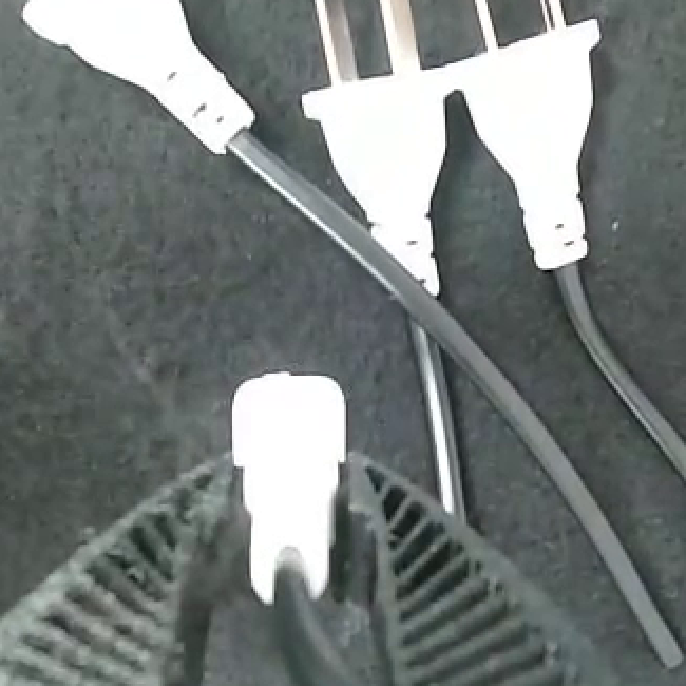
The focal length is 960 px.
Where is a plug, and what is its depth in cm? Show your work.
Location: (286, 435)
Opposite edges: (243, 487), (338, 487)
Apparent span = 338 - 243 = 95 px
Actual span ≈ 1.3 cm
Distance from the camera = focal length × actual span / apparent span = 960 × 1.3 / 95 = 13.1 cm
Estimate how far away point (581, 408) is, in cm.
17.5
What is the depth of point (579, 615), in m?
0.182
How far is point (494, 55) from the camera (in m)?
0.159
